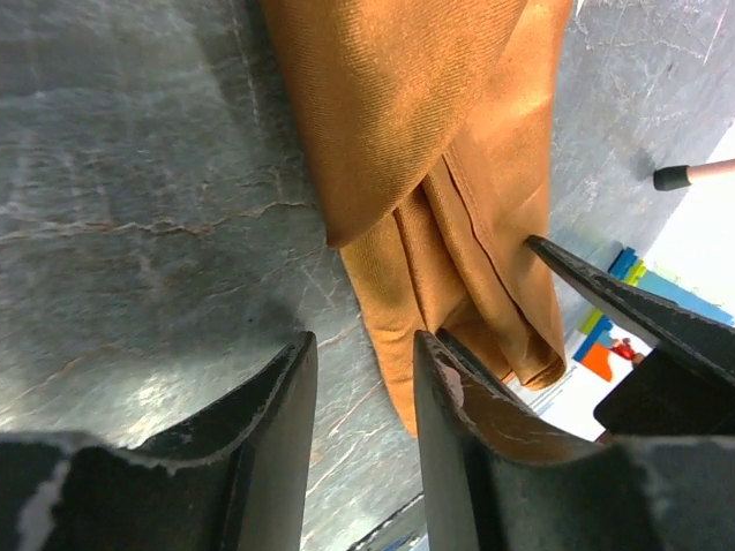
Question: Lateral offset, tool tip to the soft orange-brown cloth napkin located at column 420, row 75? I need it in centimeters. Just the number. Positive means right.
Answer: +1.1

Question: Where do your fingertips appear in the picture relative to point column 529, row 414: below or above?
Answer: above

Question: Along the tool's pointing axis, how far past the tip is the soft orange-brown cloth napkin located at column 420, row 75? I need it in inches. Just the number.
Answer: 0.3

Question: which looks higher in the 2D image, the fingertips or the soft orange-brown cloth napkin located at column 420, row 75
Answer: the soft orange-brown cloth napkin located at column 420, row 75

